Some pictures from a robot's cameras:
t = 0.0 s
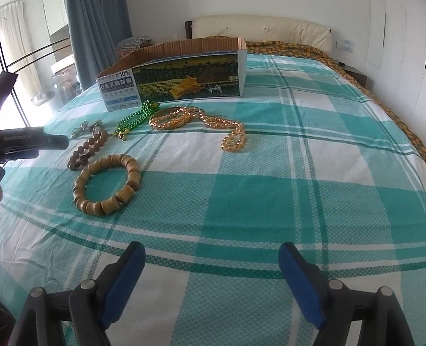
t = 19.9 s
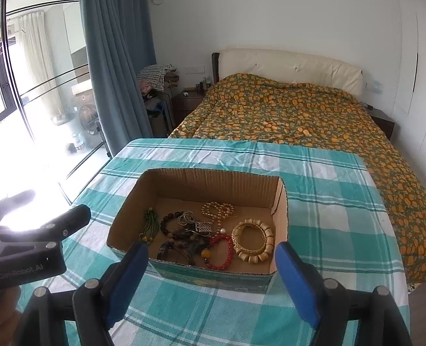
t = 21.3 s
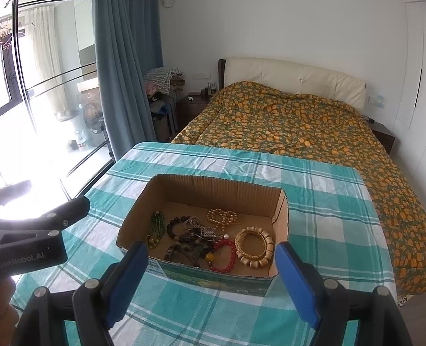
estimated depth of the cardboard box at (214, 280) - 28.3 cm
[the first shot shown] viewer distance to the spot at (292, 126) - 25.3 cm
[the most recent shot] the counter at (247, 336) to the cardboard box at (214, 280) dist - 11.8 cm
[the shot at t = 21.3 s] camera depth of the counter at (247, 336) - 24.0 cm
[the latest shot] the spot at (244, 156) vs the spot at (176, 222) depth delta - 23.2 cm
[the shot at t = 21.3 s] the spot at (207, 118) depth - 174.0 cm
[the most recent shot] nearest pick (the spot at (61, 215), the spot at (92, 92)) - the spot at (61, 215)
